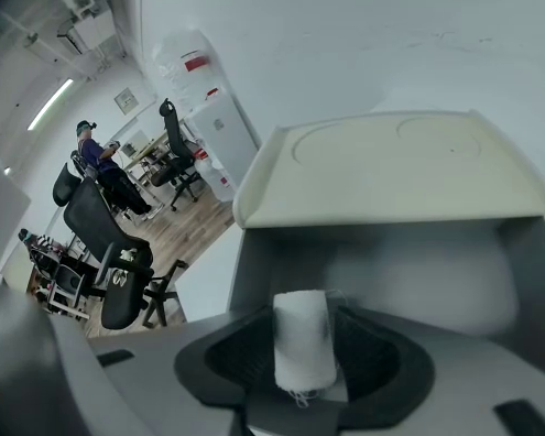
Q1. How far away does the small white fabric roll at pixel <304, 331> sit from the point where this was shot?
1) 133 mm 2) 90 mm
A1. 2) 90 mm

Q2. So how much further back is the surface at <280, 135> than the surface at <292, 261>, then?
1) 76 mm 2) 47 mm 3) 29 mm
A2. 3) 29 mm

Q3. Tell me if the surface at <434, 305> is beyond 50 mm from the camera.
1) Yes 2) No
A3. 1) Yes

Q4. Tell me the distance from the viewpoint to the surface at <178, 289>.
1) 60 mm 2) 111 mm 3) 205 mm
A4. 3) 205 mm

